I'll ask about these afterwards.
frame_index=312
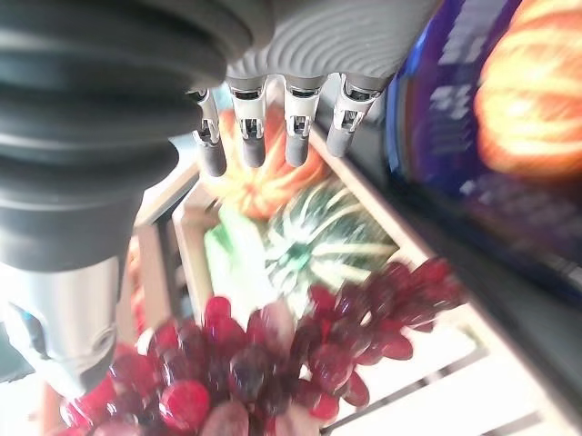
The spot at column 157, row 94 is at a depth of 0.052 m.
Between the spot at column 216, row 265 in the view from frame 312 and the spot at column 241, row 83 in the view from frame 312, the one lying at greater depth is the spot at column 216, row 265 in the view from frame 312.
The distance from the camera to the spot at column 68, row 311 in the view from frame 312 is 0.063 m.
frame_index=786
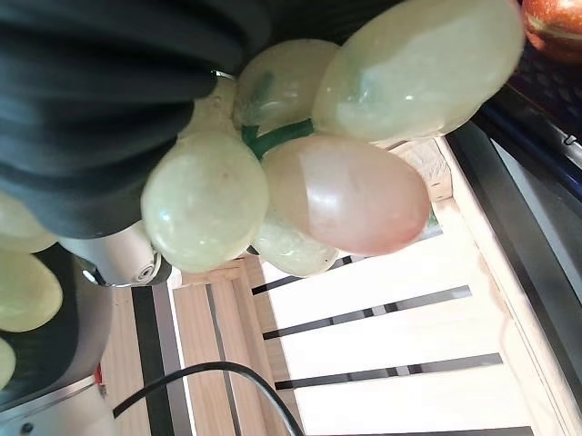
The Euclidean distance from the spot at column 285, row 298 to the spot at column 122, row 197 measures 0.439 m.
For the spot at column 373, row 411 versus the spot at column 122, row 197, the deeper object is the spot at column 373, row 411.
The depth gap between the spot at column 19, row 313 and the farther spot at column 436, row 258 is 0.242 m.
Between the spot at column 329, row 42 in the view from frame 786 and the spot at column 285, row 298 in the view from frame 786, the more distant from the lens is the spot at column 285, row 298 in the view from frame 786.
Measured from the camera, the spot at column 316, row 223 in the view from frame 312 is 0.417 m away.
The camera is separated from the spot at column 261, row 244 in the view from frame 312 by 0.515 m.
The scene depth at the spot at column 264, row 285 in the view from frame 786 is 0.491 m.
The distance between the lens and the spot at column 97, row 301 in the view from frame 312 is 0.065 m.
